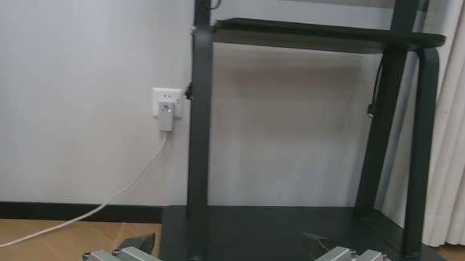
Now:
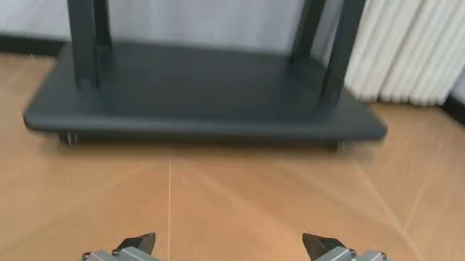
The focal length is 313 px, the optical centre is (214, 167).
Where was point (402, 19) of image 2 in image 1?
[454, 178]
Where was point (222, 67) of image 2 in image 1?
[299, 225]
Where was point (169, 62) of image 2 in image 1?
[253, 223]
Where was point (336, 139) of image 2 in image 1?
out of view
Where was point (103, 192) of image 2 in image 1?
out of view
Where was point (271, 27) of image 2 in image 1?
[332, 184]
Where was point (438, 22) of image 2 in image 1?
out of view
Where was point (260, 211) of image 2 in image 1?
out of view
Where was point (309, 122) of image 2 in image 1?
out of view
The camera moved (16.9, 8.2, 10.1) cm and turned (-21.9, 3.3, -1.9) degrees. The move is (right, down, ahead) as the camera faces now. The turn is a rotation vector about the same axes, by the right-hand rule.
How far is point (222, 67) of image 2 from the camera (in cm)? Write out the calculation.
Same point in image 1: (299, 225)
Lens distortion: small
Corrected for the turn = (299, 225) rotated by (21.9, -3.3, 1.9) degrees = (280, 106)
Disparity in x = 280 − 222 = 58 px
Pixels from centre = 280 − 214 = 66 px
Depth = (focal length × move right − pixels from centre × move ahead) / disparity = (313 × 16.9 − 66 × 10.1) / 58 = (5289.7 − 666.6) / 58 = 4623.1 / 58 = 79.7 cm
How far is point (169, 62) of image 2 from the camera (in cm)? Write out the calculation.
Same point in image 1: (253, 223)
Lens distortion: small
Corrected for the turn = (253, 223) rotated by (21.9, -3.3, 1.9) degrees = (235, 103)
Disparity in x = 235 − 169 = 66 px
Pixels from centre = 235 − 214 = 21 px
Depth = (focal length × move right − pixels from centre × move ahead) / disparity = (313 × 16.9 − 21 × 10.1) / 66 = (5289.7 − 212.1) / 66 = 5077.6 / 66 = 76.9 cm
